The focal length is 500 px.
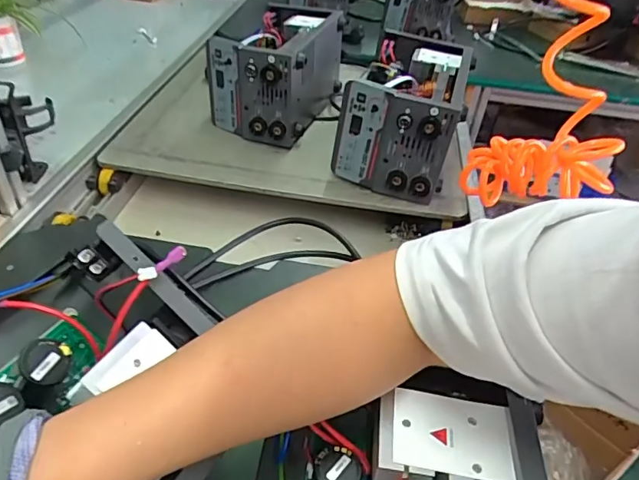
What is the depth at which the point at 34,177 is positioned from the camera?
0.71 metres

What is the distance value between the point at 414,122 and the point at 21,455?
0.62 meters

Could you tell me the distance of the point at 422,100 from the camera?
0.71 meters

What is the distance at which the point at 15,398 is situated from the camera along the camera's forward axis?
26.8cm

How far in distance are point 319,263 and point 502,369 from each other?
38.7cm

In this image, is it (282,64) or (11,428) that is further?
(282,64)

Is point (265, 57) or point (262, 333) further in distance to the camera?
point (265, 57)

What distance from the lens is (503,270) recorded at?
0.844 feet

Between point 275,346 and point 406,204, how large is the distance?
55.5cm

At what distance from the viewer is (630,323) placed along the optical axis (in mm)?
226

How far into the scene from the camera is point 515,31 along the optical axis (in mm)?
1630

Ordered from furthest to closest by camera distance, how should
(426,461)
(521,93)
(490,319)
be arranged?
(521,93)
(426,461)
(490,319)

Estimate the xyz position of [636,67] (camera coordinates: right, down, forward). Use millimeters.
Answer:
(840, -456, 1404)

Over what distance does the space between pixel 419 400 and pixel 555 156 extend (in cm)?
32.5

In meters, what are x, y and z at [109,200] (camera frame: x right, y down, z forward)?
(-0.341, -0.064, 0.802)

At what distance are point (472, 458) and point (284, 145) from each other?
665 mm

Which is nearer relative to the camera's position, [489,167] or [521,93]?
[489,167]

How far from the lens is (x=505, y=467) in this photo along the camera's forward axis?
29.4 centimetres

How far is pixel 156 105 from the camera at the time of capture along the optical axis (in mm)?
956

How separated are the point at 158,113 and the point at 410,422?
31.04 inches

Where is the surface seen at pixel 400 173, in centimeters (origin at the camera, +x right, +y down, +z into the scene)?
(12.0, -9.9, 76.5)

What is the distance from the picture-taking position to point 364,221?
824 mm

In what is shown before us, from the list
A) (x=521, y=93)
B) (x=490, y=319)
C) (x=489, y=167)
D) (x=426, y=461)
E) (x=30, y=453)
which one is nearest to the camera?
(x=30, y=453)
